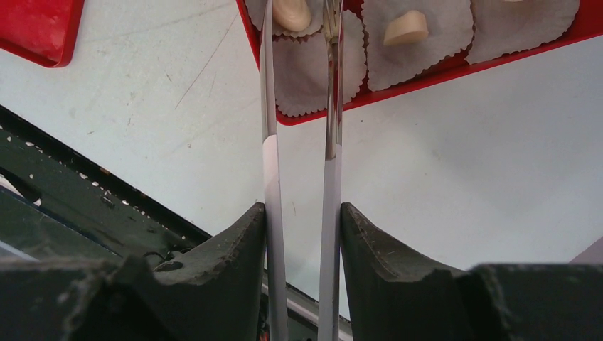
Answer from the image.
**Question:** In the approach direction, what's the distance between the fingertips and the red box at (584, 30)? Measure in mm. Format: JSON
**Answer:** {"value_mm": 142}

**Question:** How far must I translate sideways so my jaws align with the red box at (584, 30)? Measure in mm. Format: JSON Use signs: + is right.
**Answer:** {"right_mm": 208}

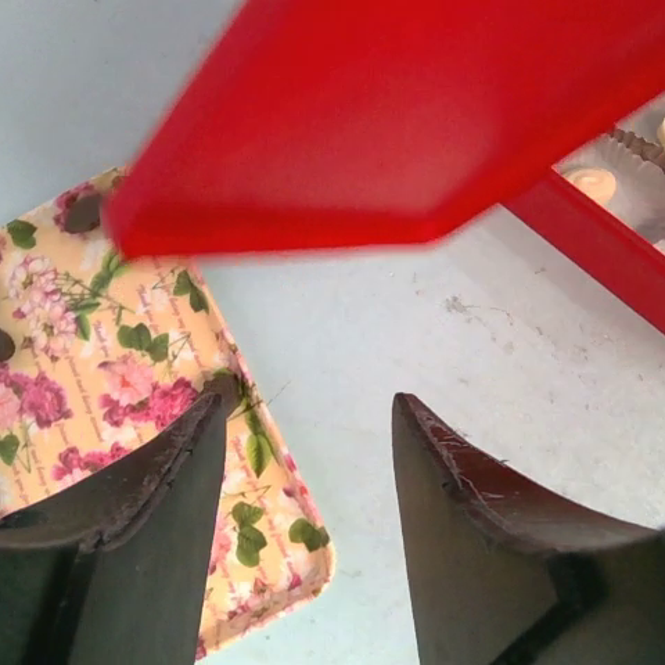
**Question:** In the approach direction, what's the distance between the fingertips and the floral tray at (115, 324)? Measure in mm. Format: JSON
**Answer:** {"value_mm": 168}

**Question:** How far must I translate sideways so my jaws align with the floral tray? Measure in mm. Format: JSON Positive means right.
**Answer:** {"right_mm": -127}

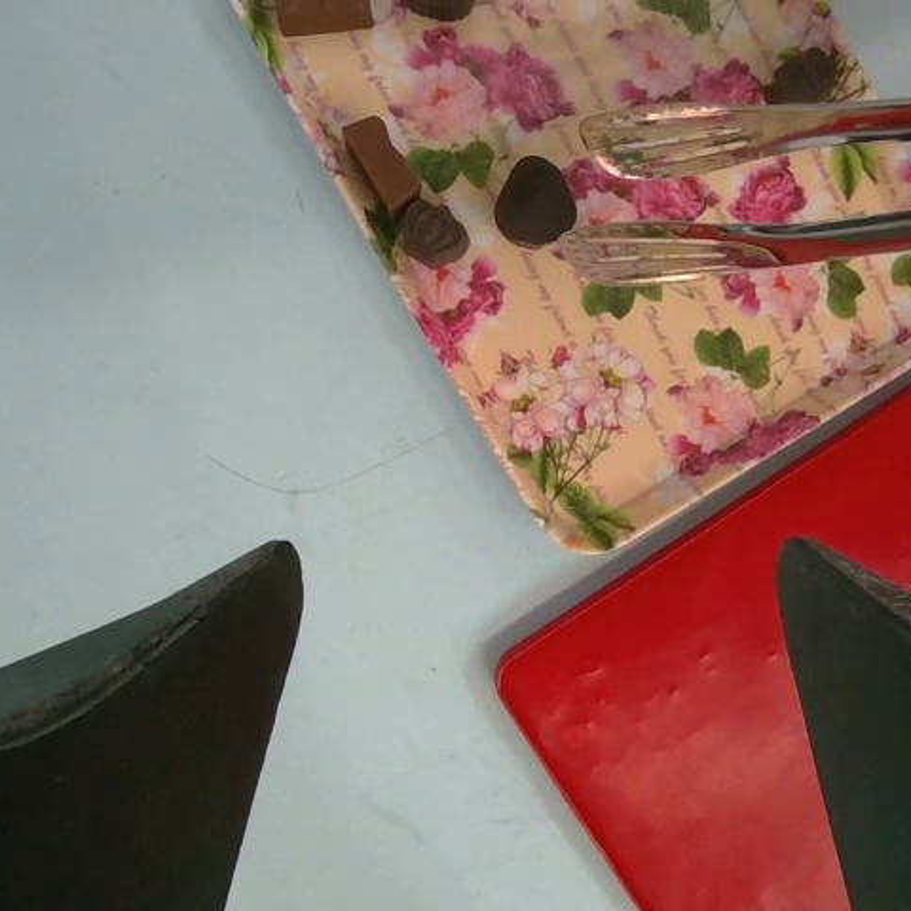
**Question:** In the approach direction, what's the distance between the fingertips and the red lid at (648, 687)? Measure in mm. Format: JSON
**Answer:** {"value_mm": 63}

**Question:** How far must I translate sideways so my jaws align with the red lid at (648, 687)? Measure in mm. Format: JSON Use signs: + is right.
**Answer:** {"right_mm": 45}

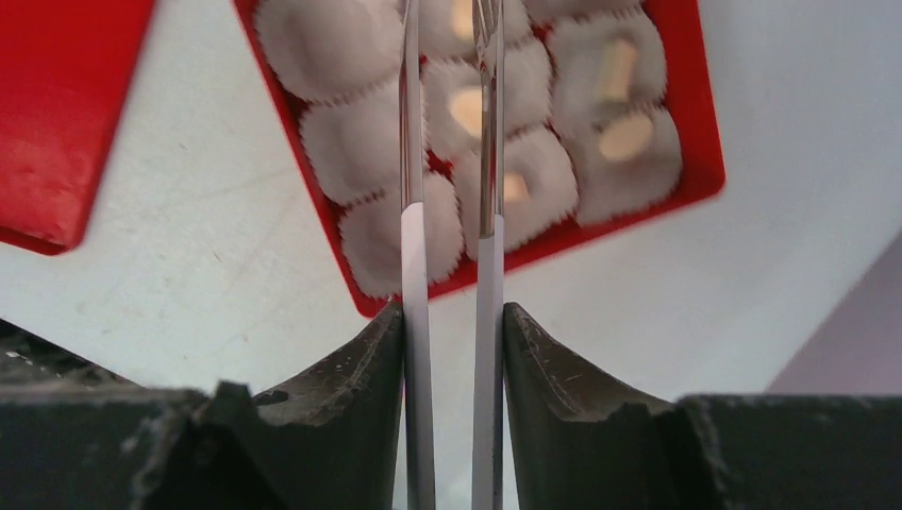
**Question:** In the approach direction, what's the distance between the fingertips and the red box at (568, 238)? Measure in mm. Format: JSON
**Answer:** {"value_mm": 128}

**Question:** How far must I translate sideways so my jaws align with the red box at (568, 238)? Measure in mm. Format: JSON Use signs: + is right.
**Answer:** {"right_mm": 79}

